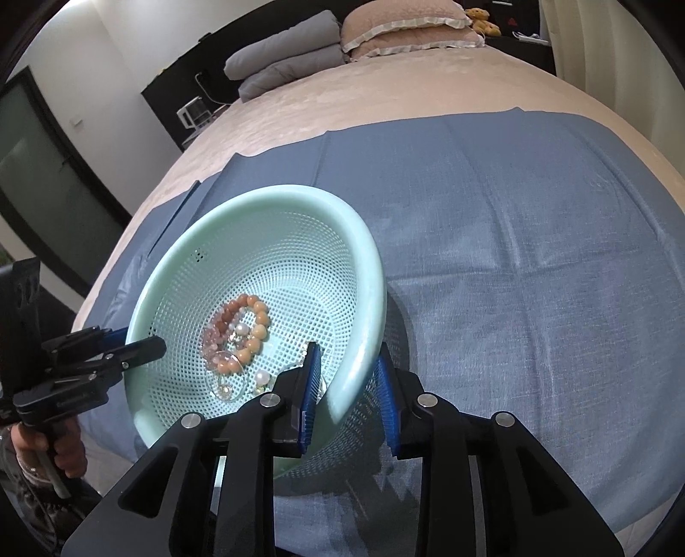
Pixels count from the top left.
Work out how far the cloth located at <534, 256> is from the camera's viewpoint. I need it in cm. Round it. Number only. -> 16
Length of the straight line joining the cloth located at <534, 256> and the point at <380, 160>? I need it in cm. Round it. Number only. -> 20
So is the point at <518, 401> further from the camera than 6cm, would you say? -> Yes.
If I'm looking through this camera, how far away is the point at <269, 278>? I need it in cm. Round it. Number only. -> 22
